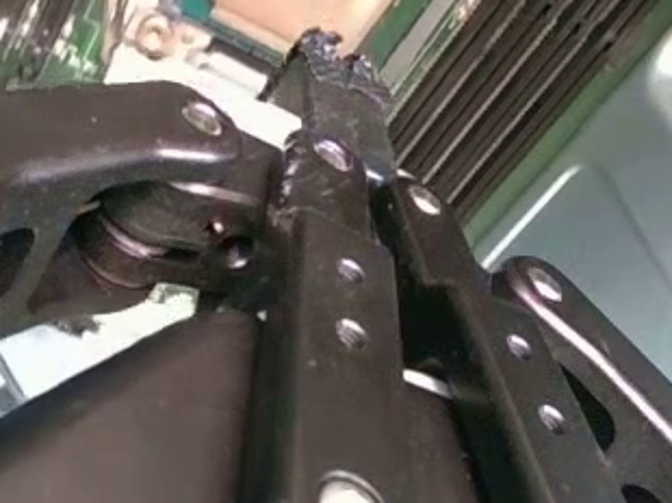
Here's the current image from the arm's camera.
[INFO] est. distance pixel x=304, y=59 to pixel x=530, y=243 (centimeters): 11
[INFO] camera-to-pixel x=53, y=285 distance (centimeters): 10
[INFO] closest between pixel x=597, y=400 and pixel x=24, y=157: pixel x=24, y=157
[INFO] greater camera distance (pixel x=530, y=243, pixel x=304, y=59): pixel x=530, y=243
[INFO] pixel x=246, y=187 distance to camera (centimeters): 11
[INFO] camera-to-pixel x=248, y=321 distance (centimeters): 9
[INFO] estimated 3D distance, pixel x=53, y=285 to pixel x=24, y=157 (centimeters): 2
